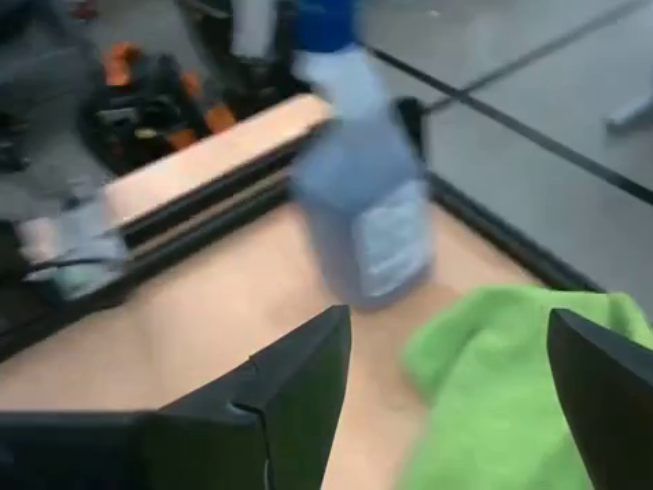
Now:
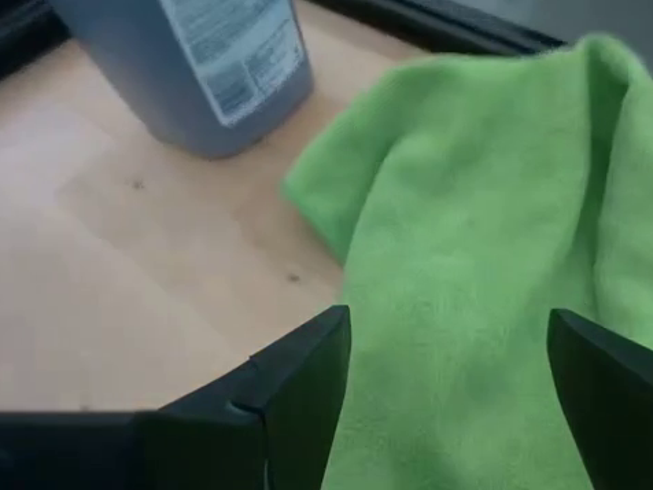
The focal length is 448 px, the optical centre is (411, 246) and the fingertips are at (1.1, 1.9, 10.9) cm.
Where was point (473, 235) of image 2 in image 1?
[517, 408]
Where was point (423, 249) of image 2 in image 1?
[483, 409]
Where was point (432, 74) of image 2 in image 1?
[507, 295]
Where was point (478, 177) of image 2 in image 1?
[526, 368]
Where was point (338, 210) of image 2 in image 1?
[435, 368]
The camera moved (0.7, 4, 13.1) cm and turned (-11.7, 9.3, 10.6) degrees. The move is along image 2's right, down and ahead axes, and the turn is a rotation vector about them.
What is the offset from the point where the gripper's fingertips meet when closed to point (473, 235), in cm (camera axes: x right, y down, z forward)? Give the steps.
Same point in image 1: (517, 408)
Lens distortion: small
Corrected for the turn = (517, 408) rotated by (11.7, -9.3, -10.6) degrees = (457, 294)
Disparity in y = 294 - 235 = 59 px
Pixels from centre = 294 - 246 = 48 px
Depth = (focal length * move down - pixels from centre * move ahead) / disparity = (448 * 4 - 48 * 13.1) / 59 = (1792 - 628.8) / 59 = 1163.2 / 59 = 19.7 cm
Right of the camera = (x - centre x) * depth / focal length = (473 - 411) * 19.7 / 448 = 2.7 cm
Down from the camera = (y - centre y) * depth / focal length = (235 - 246) * 19.7 / 448 = -0.5 cm
From the fingertips = (right, down, depth) - fingertips = (2.7, -0.5, 19.7) - (1.1, 1.9, 10.9) = (1.6, -2.4, 8.8) cm
Between the fingers? no
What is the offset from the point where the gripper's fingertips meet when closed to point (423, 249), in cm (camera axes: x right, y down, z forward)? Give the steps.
Same point in image 1: (483, 409)
Lens distortion: small
Corrected for the turn = (483, 409) rotated by (11.7, -9.3, -10.6) degrees = (427, 302)
Disparity in y = 302 - 249 = 53 px
Pixels from centre = 302 - 246 = 56 px
Depth = (focal length * move down - pixels from centre * move ahead) / disparity = (448 * 4 - 56 * 13.1) / 53 = (1792 - 733.6) / 53 = 1058.4 / 53 = 20.0 cm
Right of the camera = (x - centre x) * depth / focal length = (423 - 411) * 20.0 / 448 = 0.5 cm
Down from the camera = (y - centre y) * depth / focal length = (249 - 246) * 20.0 / 448 = 0.1 cm
From the fingertips = (right, down, depth) - fingertips = (0.5, 0.1, 20.0) - (1.1, 1.9, 10.9) = (-0.6, -1.8, 9.1) cm
Between the fingers? no
